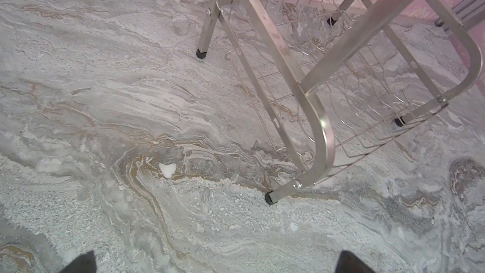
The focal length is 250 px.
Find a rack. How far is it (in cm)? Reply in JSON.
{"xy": [345, 89], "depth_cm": 45.6}
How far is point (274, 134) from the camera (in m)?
0.38
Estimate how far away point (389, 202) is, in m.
0.38
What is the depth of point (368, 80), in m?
0.48
